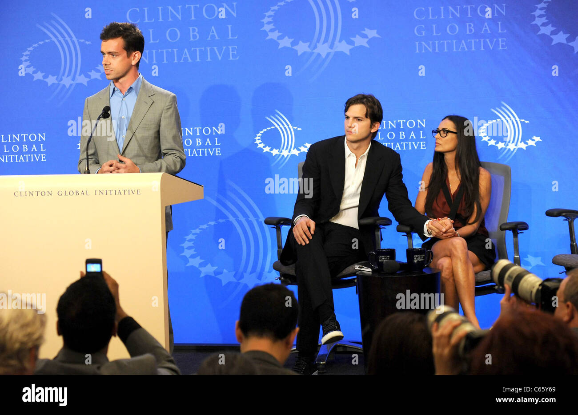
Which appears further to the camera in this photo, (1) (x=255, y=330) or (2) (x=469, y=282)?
(2) (x=469, y=282)

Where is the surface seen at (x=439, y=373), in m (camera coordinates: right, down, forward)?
(0.33, 0.36, 1.19)

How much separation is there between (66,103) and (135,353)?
3523mm

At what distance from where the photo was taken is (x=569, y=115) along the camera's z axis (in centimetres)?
392

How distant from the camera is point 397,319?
1.24 m

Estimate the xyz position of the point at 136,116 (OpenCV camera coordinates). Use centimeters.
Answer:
(-85, -50, 302)

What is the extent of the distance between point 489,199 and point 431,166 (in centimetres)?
42

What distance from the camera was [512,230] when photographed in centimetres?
320

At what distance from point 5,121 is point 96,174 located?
2.99m

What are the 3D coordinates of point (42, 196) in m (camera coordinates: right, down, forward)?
(-1.00, -0.05, 2.21)

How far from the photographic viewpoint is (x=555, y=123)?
394cm

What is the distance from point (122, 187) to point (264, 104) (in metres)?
2.27

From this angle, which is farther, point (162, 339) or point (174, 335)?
point (174, 335)

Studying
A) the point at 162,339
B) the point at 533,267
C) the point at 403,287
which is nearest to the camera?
the point at 162,339

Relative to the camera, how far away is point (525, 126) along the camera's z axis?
3.96 m

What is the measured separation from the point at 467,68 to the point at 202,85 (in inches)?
80.1

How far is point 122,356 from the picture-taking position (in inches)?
81.9

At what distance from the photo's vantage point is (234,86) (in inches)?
169

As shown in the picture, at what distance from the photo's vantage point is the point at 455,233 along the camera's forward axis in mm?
3113

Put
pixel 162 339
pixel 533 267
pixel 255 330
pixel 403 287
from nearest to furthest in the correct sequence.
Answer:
pixel 255 330 < pixel 162 339 < pixel 403 287 < pixel 533 267

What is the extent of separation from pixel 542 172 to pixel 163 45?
121 inches

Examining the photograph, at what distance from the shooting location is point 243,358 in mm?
1265

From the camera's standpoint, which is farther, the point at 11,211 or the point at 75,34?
the point at 75,34
